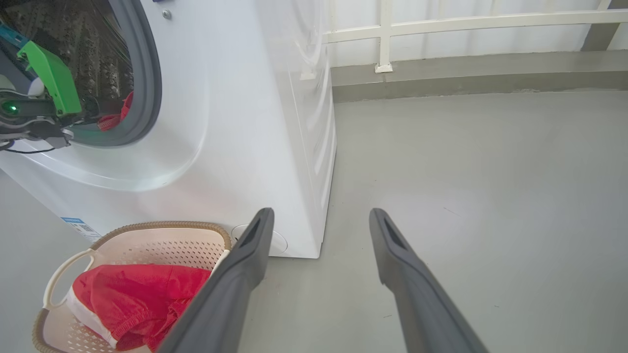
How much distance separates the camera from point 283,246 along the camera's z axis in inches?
19.07

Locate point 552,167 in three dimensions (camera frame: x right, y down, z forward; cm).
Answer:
(64.6, -7.6, 62.5)

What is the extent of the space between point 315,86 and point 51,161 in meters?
0.504

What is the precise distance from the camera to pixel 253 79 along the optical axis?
0.256 metres

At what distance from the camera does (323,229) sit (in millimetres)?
549

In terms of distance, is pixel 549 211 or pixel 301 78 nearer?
pixel 301 78

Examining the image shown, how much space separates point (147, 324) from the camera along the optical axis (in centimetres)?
43.0

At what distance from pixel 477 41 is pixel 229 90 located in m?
1.285

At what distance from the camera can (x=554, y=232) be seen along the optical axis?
0.495 metres

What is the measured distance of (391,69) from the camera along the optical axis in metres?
1.071

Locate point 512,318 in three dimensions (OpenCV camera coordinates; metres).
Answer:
(0.342, 0.211, 0.398)

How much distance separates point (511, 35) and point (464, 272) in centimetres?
117.3

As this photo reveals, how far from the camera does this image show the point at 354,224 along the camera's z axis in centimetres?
59.0

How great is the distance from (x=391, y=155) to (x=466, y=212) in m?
0.283

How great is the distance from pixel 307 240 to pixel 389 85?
0.842 meters

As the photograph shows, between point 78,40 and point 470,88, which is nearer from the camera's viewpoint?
point 78,40

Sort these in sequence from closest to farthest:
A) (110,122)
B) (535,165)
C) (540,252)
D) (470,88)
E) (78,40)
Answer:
(110,122), (540,252), (78,40), (535,165), (470,88)

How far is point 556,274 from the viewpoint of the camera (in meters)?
0.435

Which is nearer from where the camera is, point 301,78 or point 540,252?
point 301,78

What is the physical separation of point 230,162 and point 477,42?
1291 millimetres

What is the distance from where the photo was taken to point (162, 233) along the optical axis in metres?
0.486

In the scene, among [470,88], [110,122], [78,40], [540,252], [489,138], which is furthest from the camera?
[470,88]

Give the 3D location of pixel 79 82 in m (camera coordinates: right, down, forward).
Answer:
(-0.548, -0.266, 0.541)
